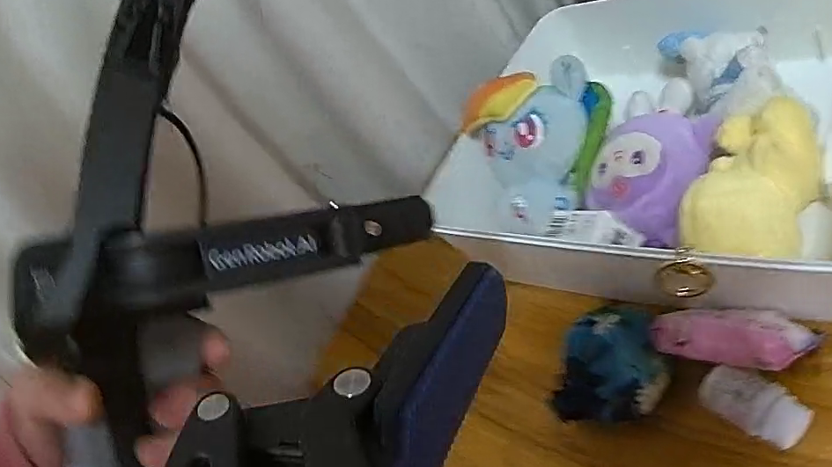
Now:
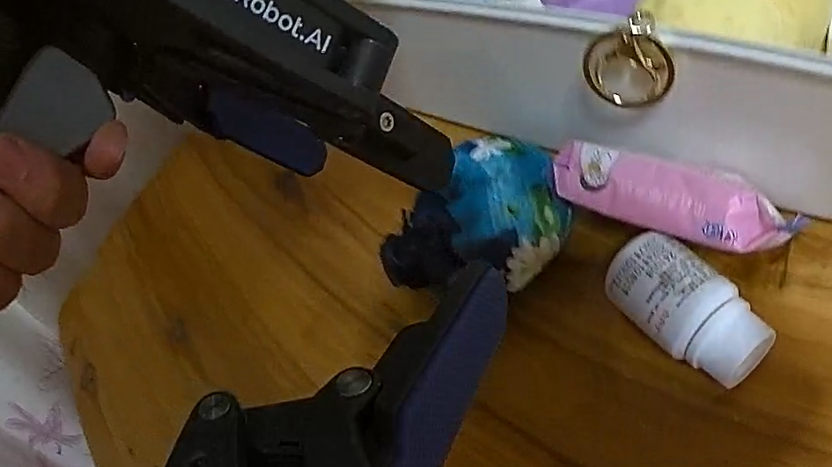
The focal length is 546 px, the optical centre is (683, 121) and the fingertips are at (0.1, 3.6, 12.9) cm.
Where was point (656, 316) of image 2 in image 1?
[735, 413]
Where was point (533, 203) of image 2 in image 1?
[645, 358]
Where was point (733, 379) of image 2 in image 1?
[792, 441]
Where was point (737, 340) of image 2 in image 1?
[790, 419]
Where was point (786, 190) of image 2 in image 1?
[807, 313]
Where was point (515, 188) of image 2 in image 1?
[630, 350]
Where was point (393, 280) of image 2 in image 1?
[562, 418]
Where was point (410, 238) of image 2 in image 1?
[570, 392]
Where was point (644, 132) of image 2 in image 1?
[704, 296]
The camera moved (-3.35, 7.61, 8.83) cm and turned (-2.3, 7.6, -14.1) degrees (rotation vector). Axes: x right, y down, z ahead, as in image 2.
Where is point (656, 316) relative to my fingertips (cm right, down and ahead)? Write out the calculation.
In image 1: (735, 413)
Lens distortion: too large to triangulate
Depth by eye: about 15.9 cm
Right of the camera: about -0.8 cm
Down from the camera: about 6.0 cm
Offset = (right, down, depth) - fingertips = (-0.8, 6.0, 15.9) - (0.1, 3.6, 12.9) = (-0.9, 2.4, 3.0) cm
Would closing now pinch that exact spot? no
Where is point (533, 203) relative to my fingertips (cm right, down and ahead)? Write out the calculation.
In image 1: (645, 358)
Lens distortion: too large to triangulate
Depth by eye: about 19.0 cm
Right of the camera: about -5.4 cm
Down from the camera: about 3.0 cm
Offset = (right, down, depth) - fingertips = (-5.4, 3.0, 19.0) - (0.1, 3.6, 12.9) = (-5.5, -0.6, 6.1) cm
Would closing now pinch that exact spot? no
